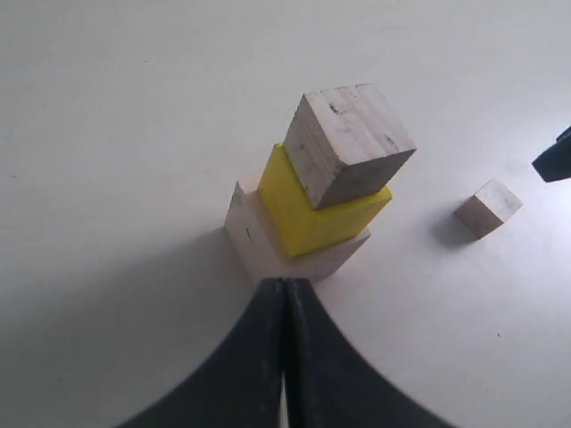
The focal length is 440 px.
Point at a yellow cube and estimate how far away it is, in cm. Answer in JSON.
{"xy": [308, 229], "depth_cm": 27.0}
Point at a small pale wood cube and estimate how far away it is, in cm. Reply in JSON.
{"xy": [494, 204], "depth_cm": 43.9}
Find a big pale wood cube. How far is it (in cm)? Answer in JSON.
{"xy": [348, 143], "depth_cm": 23.2}
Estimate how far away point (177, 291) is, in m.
0.360
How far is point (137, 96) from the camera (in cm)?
45.7
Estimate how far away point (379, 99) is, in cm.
25.5
